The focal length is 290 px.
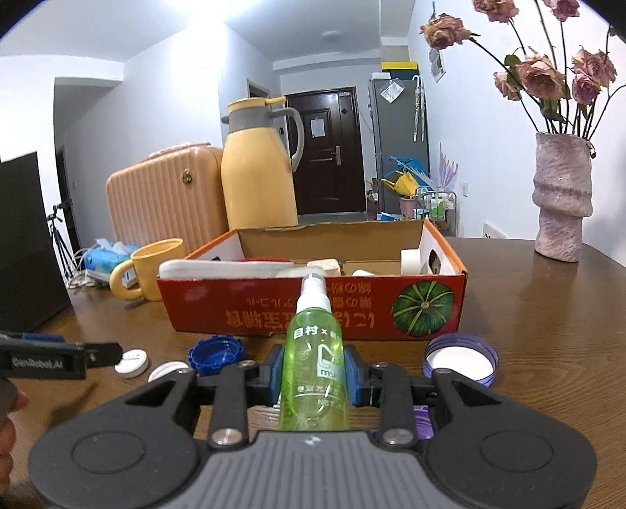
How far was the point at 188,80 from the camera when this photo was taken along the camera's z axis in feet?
7.372

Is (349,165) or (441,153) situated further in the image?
(349,165)

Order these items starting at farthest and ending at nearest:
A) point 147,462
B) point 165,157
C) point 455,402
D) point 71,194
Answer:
point 71,194 > point 165,157 > point 455,402 > point 147,462

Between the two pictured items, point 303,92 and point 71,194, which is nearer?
point 71,194

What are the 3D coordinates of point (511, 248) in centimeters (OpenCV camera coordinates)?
(40.1, -7.0, 49.0)

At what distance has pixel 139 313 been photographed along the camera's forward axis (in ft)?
1.273

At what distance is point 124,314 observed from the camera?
38.4 centimetres

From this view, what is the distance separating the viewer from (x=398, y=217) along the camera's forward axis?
2.772 m

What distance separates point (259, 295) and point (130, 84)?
3748 mm

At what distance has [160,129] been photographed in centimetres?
250.2

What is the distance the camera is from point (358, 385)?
9.4cm

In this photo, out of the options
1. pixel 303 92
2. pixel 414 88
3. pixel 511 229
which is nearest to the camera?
pixel 511 229

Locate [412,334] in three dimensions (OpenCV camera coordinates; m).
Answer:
(0.095, 0.050, 0.267)

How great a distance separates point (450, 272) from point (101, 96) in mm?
4308

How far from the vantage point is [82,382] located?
0.236 metres

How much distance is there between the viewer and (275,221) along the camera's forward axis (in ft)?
1.744

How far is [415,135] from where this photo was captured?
2.571m

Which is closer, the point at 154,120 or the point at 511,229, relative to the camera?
the point at 511,229

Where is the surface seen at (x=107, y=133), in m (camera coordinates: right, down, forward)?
(-2.572, -1.860, 2.592)

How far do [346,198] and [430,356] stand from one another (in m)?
4.613

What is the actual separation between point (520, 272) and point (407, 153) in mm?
2695

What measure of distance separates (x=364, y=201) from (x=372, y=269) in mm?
4375

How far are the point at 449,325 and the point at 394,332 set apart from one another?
0.054 metres
